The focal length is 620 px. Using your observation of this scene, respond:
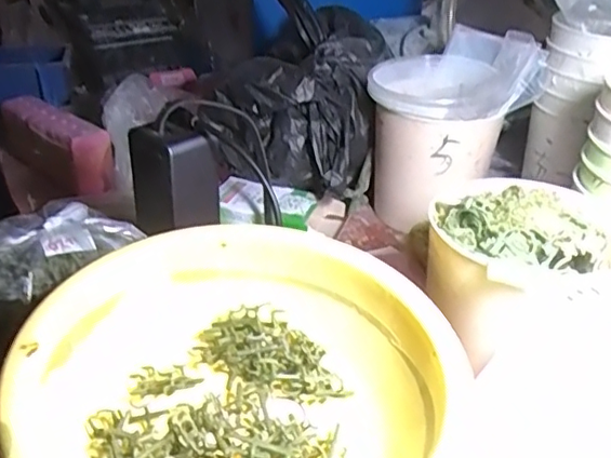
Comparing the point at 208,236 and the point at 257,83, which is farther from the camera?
the point at 257,83

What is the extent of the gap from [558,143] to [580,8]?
0.364ft

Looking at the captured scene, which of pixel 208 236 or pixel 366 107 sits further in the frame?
pixel 366 107

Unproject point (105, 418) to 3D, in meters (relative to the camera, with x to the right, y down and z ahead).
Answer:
(-0.116, 0.110, 0.350)

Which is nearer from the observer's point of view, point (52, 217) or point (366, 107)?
point (52, 217)

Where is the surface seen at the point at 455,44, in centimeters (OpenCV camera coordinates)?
(14.3, -17.5, 59.5)

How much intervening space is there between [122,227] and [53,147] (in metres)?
0.25

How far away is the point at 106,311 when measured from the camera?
1.225ft

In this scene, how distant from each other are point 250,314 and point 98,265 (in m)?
0.10

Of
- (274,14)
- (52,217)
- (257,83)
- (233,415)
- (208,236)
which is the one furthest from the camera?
(274,14)

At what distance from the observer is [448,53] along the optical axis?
1.972ft

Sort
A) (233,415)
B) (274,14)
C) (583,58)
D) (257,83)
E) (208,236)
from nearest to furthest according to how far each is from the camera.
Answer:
(233,415)
(208,236)
(583,58)
(257,83)
(274,14)

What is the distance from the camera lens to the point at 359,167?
2.018 ft

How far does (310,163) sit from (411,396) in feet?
0.96

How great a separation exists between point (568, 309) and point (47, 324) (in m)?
0.28

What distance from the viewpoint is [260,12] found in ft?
2.52

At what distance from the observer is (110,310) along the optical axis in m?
0.38

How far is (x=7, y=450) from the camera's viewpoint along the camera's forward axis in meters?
0.26

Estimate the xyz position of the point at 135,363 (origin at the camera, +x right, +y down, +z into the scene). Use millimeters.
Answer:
(-108, 86, 388)

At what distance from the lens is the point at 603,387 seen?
0.33 m

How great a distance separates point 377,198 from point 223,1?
427 mm

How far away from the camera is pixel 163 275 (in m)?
0.40

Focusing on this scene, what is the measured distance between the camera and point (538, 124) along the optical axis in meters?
0.56
